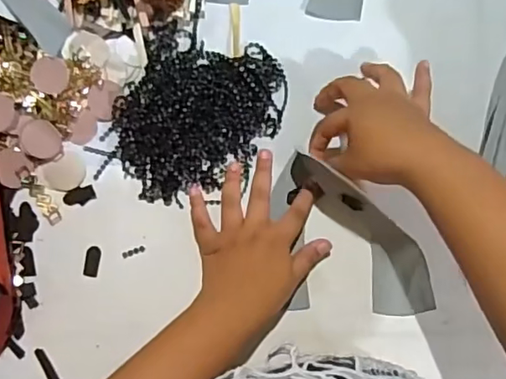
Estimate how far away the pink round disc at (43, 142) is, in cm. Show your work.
Edges: (18, 139), (63, 139)
Actual span ≈ 4.0 cm
Span in pixels = 63 - 18 = 45 px
Focal length ≈ 540 px
Distance from the camera = focal length × actual span / span in pixels = 540 × 4.0 / 45 = 48.0 cm
